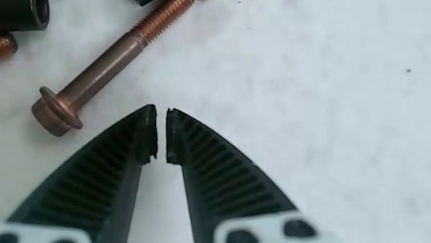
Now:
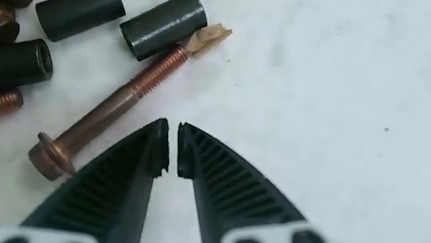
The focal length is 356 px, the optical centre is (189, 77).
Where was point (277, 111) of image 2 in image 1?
[292, 56]
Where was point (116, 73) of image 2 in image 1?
[118, 19]
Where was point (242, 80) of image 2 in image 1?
[254, 23]
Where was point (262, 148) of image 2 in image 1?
[275, 95]
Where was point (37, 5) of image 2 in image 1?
out of view
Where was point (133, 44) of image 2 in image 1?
out of view
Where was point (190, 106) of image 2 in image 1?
[198, 53]
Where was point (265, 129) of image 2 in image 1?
[278, 75]
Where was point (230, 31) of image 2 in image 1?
out of view
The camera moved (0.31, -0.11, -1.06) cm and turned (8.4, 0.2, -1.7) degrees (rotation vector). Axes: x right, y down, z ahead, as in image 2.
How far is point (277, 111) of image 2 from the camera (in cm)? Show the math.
In image 1: (292, 56)
Lens distortion: small
Corrected for the turn = (292, 56) rotated by (-8.4, -0.2, 1.7) degrees = (291, 111)
Parallax in x = 291 − 277 = 14 px
Pixels from centre = 291 − 189 = 102 px
Depth = (focal length × move right − pixels from centre × move ahead) / parallax = (356 × 0.31 − 102 × (-1.06)) / 14 = (110.36 − (-108.12)) / 14 = 218.48 / 14 = 15.6 cm
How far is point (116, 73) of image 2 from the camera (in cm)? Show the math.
In image 1: (118, 19)
Lens distortion: small
Corrected for the turn = (118, 19) rotated by (-8.4, -0.2, 1.7) degrees = (119, 70)
Parallax in x = 119 − 116 = 3 px, too small to triangulate
Depth ≈ 16.2 cm
